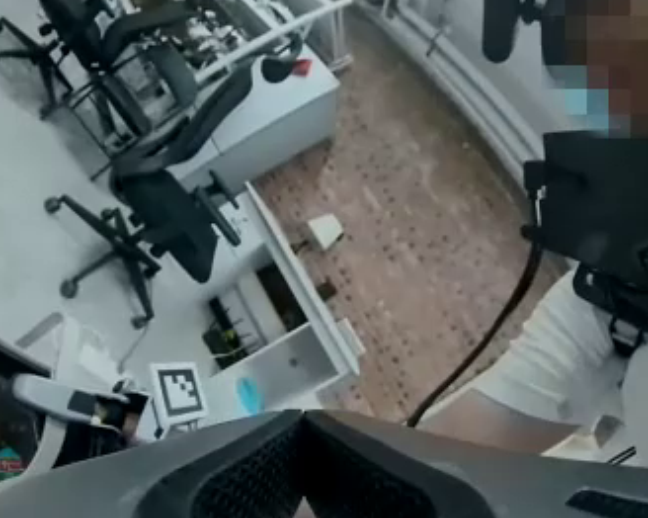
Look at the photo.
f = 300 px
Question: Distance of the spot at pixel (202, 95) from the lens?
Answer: I'd estimate 1.74 metres.

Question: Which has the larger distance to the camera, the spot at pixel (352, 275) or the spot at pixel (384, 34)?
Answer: The spot at pixel (384, 34), it's more distant.

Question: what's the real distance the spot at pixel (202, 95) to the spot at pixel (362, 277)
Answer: Around 1.64 metres.

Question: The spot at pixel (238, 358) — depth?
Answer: I'd say 1.80 metres.

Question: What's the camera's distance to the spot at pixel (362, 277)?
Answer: Looks like 2.08 metres.

